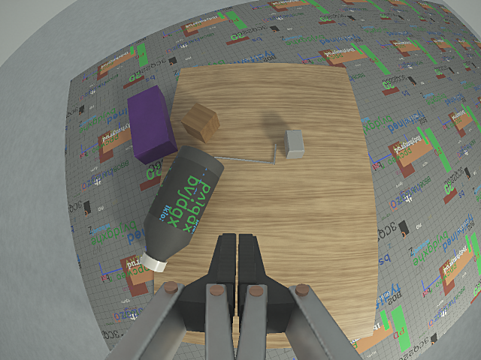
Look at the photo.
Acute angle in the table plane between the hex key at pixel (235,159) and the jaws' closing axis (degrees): 7
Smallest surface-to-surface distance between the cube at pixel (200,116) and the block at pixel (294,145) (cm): 9.3
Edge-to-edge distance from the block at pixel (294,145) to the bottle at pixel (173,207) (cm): 8.1
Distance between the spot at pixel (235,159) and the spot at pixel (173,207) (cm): 11.0
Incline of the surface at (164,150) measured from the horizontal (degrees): 90
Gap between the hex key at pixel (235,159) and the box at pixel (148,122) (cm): 5.5
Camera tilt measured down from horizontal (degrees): 73
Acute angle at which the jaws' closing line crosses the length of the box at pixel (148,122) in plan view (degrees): 68
